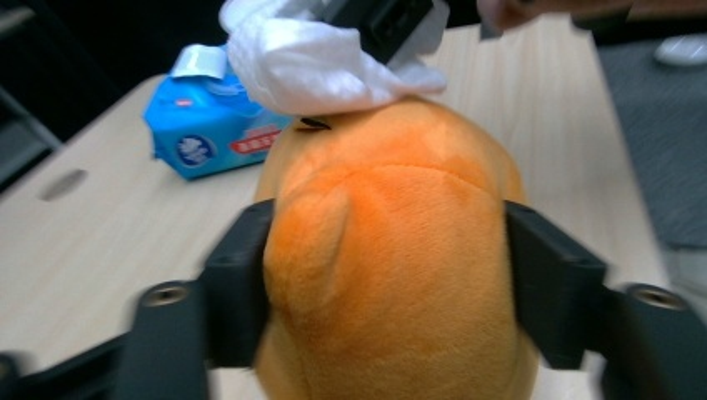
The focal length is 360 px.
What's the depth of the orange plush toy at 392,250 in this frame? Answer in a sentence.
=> The orange plush toy at 392,250 sits about 7.2 centimetres away.
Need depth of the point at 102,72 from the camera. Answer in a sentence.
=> That's 126.2 centimetres.
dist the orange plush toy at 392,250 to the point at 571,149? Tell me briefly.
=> Roughly 21.1 centimetres in a straight line.
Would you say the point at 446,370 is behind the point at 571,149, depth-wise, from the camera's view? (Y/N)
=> N
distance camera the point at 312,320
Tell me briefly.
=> 7.1 centimetres.
